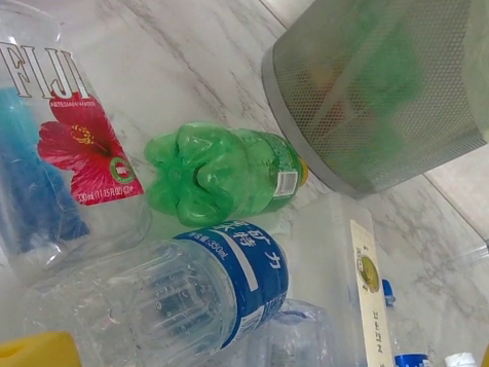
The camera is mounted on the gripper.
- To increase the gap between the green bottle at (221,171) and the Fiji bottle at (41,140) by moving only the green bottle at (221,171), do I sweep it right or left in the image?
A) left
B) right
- B) right
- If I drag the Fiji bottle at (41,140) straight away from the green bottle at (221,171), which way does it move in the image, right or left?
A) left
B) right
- A) left
